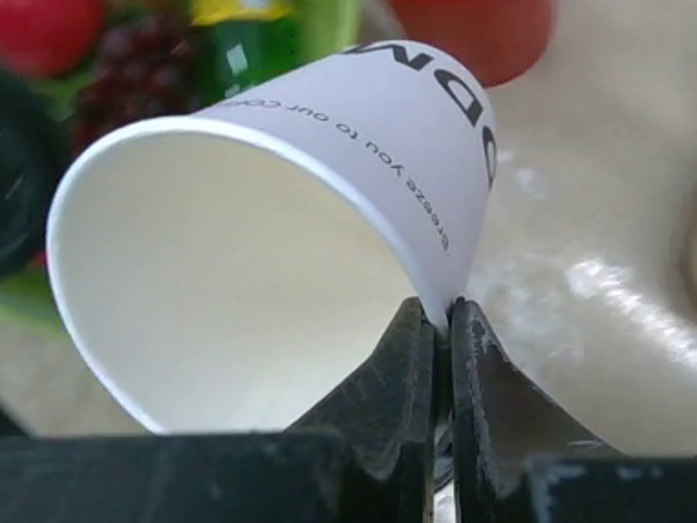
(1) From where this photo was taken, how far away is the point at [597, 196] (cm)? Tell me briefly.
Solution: The camera is 44.4 cm from the point at [597, 196].
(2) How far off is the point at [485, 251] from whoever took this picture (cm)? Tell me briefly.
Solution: The camera is 46.2 cm from the point at [485, 251].
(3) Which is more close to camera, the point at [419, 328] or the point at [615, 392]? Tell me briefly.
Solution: The point at [419, 328], I think.
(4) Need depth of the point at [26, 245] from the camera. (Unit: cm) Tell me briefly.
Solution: Estimated at 25.9 cm.
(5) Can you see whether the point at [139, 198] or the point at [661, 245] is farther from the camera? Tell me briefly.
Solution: The farther one is the point at [661, 245].
